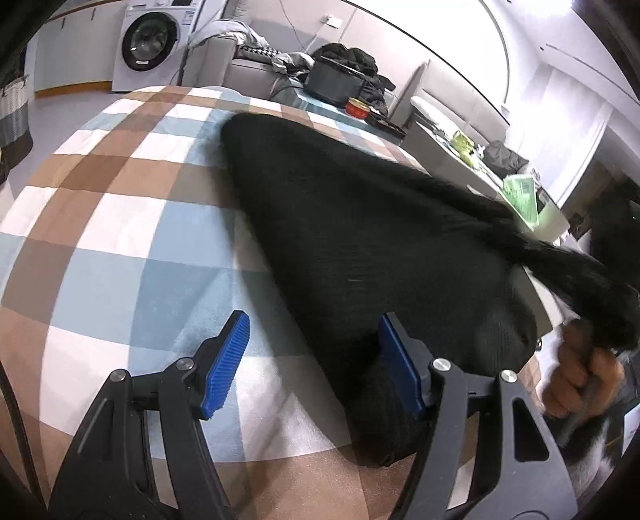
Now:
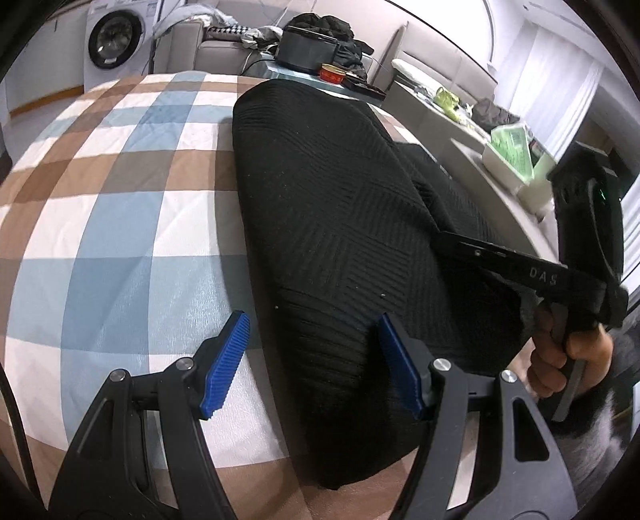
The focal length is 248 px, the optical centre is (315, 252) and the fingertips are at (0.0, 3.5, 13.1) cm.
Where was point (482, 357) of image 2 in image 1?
[491, 363]
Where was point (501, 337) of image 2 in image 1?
[512, 344]
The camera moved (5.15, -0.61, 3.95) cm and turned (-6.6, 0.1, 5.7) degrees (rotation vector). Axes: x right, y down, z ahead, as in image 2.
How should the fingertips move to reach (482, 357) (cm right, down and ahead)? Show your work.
Match in image 1: (491, 363)
Lens distortion: too large to triangulate
Depth: about 16.3 cm
Right of the camera: about 14.4 cm
Down from the camera: about 9.1 cm
From the fingertips = (right, down, depth) - fingertips = (14.4, 9.1, 16.3) - (0.0, 3.5, 13.1) = (14.4, 5.6, 3.2) cm
Between the fingers? no
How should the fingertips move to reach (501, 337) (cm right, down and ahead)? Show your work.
Match in image 1: (512, 344)
Lens distortion: too large to triangulate
Depth: about 17.3 cm
Right of the camera: about 17.4 cm
Down from the camera: about 8.0 cm
From the fingertips = (right, down, depth) - fingertips = (17.4, 8.0, 17.3) - (0.0, 3.5, 13.1) = (17.4, 4.5, 4.2) cm
Between the fingers? no
